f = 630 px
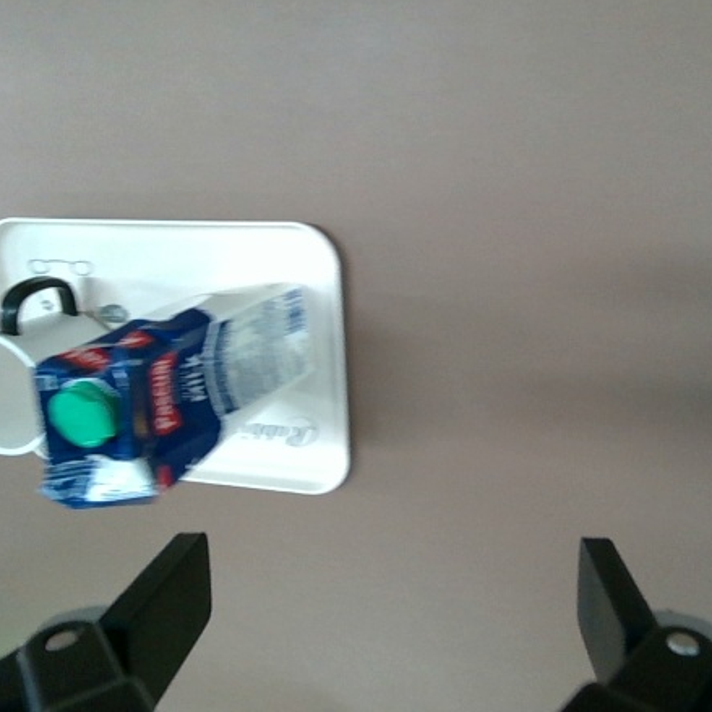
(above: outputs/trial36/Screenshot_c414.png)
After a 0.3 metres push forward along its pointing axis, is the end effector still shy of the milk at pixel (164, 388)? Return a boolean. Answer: False
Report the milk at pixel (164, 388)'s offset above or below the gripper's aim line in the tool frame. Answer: Up 0.007 metres.
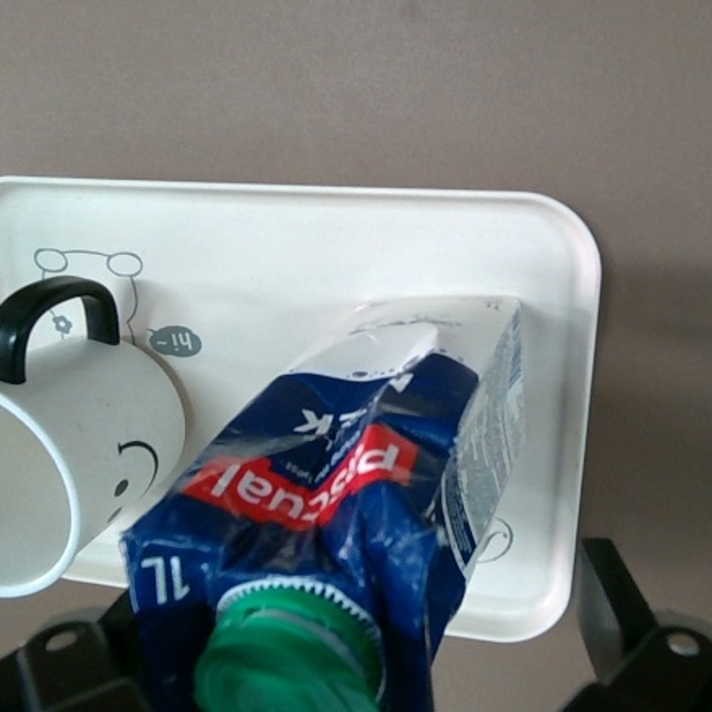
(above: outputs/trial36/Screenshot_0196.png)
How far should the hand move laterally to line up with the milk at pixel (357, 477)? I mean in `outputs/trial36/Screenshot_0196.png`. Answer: Left 0.005 metres.
